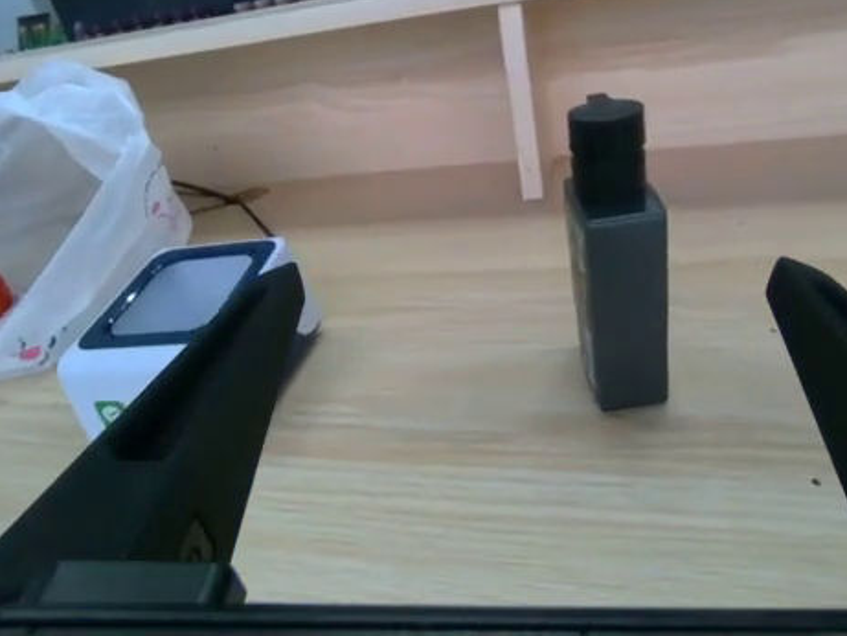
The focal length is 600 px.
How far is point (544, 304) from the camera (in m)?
0.371
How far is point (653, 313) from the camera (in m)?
0.255
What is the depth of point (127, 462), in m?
0.075
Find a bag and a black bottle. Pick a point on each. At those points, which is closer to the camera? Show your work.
Bag: at (39, 155), depth ≈ 54.0 cm
Black bottle: at (610, 195), depth ≈ 24.2 cm
Compare the depths: 24.2 < 54.0
Answer: black bottle
